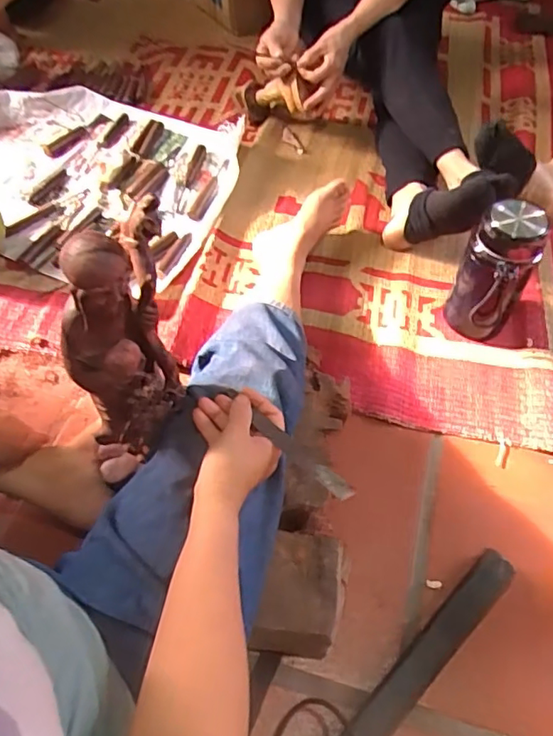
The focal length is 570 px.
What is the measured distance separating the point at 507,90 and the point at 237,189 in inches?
29.98

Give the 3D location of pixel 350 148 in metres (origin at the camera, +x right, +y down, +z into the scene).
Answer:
(0.157, -0.463, 1.179)

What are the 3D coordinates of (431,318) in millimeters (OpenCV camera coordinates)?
(255, -82, 925)

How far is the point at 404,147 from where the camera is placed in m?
1.109

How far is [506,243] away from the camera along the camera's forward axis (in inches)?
29.54

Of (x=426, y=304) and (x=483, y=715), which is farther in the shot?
(x=426, y=304)

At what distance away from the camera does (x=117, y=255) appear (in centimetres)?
42.3

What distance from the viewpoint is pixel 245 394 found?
0.578 meters

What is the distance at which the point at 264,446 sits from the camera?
535 mm

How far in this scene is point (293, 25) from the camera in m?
1.246

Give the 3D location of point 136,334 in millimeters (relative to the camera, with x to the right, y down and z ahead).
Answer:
(-127, -30, 510)

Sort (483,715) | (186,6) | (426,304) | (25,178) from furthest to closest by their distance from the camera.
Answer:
1. (186,6)
2. (25,178)
3. (426,304)
4. (483,715)

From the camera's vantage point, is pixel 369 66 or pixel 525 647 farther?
pixel 369 66

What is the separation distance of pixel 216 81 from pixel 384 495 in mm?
1063

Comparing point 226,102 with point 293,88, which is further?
point 226,102

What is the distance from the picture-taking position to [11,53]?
1306 millimetres

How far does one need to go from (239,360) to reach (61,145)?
78.7 centimetres

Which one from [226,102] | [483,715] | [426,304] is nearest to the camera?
[483,715]

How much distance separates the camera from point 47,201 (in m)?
1.041

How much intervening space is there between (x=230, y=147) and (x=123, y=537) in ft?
2.788

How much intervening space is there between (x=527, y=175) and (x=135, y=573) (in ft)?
2.873

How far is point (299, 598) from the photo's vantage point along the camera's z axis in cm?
56.7

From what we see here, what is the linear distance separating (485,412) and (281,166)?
2.131ft
